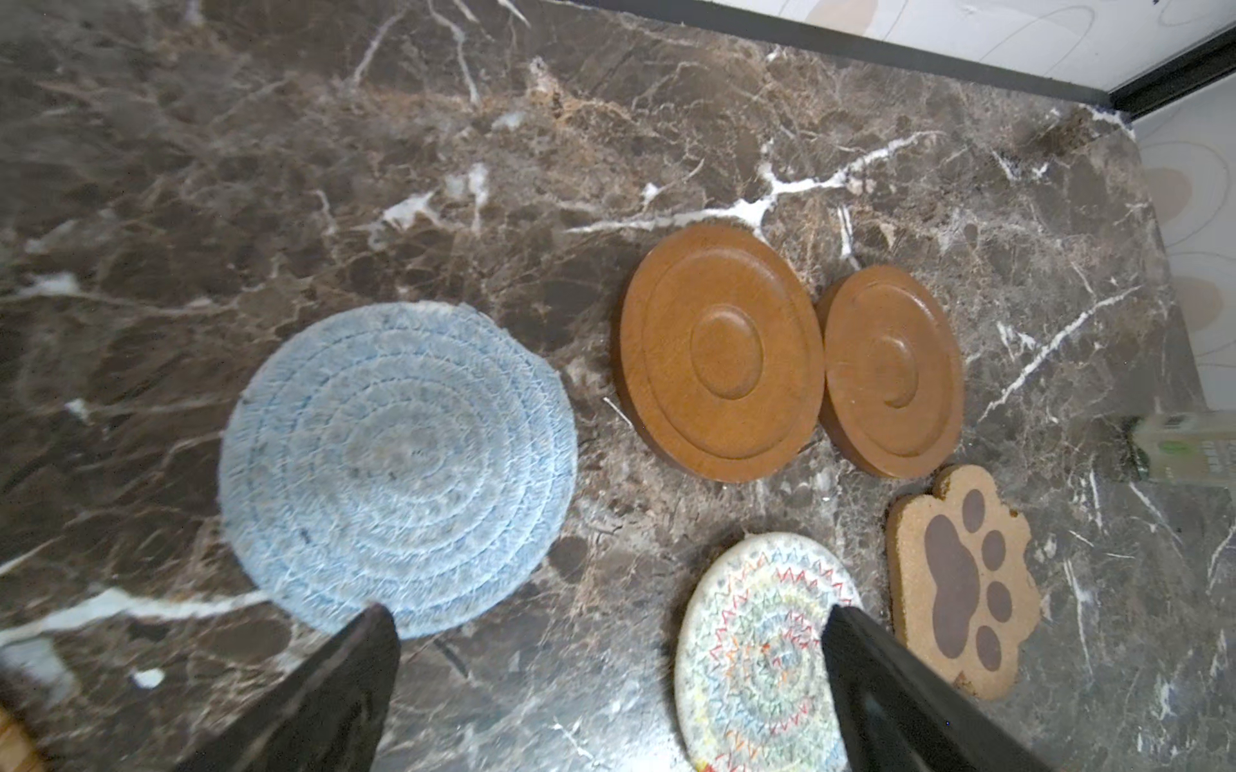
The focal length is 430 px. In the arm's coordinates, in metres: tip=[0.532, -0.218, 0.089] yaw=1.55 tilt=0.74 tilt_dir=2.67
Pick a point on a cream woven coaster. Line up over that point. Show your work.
Cream woven coaster: at (755, 655)
Going straight down, the gripper lands at: (535, 570)
Error right in the picture ≈ 0.094 m
Error up in the picture ≈ -0.038 m
Picture right, in the arm's axes = (cos(yaw), sin(yaw)) = (cos(1.55), sin(1.55)) = (0.021, 1.000)
Picture up, in the arm's axes = (-sin(yaw), cos(yaw)) = (-1.000, 0.021)
Move = error right · picture right + error up · picture up = 0.094 · (0.021, 1.000) + (-0.038) · (-1.000, 0.021) = (0.040, 0.093) m
New position = tip + move = (0.532, -0.218) + (0.040, 0.093) = (0.572, -0.125) m
Length of the move = √(0.040² + 0.093²) = 0.101 m
Already lined up (within 0.02 m)? 0.101 ≥ 0.02, so no
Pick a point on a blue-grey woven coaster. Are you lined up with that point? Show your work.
Blue-grey woven coaster: at (398, 468)
Going straight down, the gripper lands at: (535, 570)
Error right in the picture ≈ -0.049 m
Error up in the picture ≈ 0.034 m
Picture right, in the arm's axes = (cos(yaw), sin(yaw)) = (cos(1.55), sin(1.55)) = (0.021, 1.000)
Picture up, in the arm's axes = (-sin(yaw), cos(yaw)) = (-1.000, 0.021)
Move = error right · picture right + error up · picture up = -0.049 · (0.021, 1.000) + 0.034 · (-1.000, 0.021) = (-0.035, -0.048) m
New position = tip + move = (0.532, -0.218) + (-0.035, -0.048) = (0.497, -0.266) m
Length of the move = √((-0.035)² + (-0.048)²) = 0.059 m
Lined up (within 0.02 m)? 0.059 ≥ 0.02, so no
